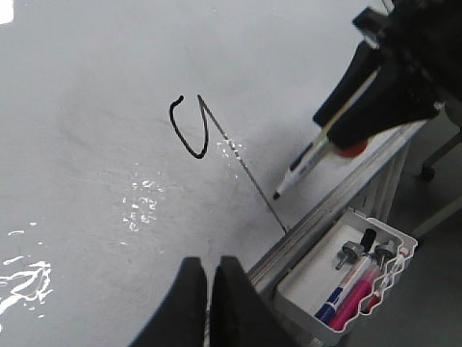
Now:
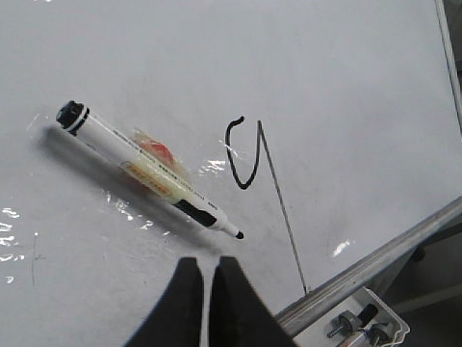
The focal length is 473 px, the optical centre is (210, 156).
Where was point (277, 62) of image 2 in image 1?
[201, 38]
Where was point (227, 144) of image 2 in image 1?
[173, 123]
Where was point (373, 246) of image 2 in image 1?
[343, 175]
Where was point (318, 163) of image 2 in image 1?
[266, 116]
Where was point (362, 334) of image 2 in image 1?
[367, 258]
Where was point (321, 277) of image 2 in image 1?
[297, 214]
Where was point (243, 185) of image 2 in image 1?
[199, 155]
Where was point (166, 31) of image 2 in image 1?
[85, 42]
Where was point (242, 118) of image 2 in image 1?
[181, 97]
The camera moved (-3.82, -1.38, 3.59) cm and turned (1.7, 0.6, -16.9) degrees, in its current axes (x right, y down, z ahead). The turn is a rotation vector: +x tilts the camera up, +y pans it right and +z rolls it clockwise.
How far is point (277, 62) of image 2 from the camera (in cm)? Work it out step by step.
Same point in image 1: (201, 38)
Lens distortion: small
Corrected for the turn = (201, 38) rotated by (-1.7, -0.6, 16.9) degrees = (229, 54)
Parallax in x = 229 − 277 = -48 px
Pixels from centre = 229 − 210 = 19 px
Depth = (focal length × move right − pixels from centre × move ahead) / parallax = (473 × (-3.82) − 19 × 3.59) / (-48) = (-1806.86 − 68.21) / (-48) = -1875.07 / (-48) = 39.1 cm
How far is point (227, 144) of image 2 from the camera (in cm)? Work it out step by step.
Same point in image 1: (173, 123)
Lens distortion: small
Corrected for the turn = (173, 123) rotated by (-1.7, -0.6, 16.9) degrees = (177, 127)
Parallax in x = 177 − 227 = -50 px
Pixels from centre = 177 − 210 = -33 px
Depth = (focal length × move right − pixels from centre × move ahead) / parallax = (473 × (-3.82) − (-33) × 3.59) / (-50) = (-1806.86 − (-118.47)) / (-50) = -1688.39 / (-50) = 33.8 cm
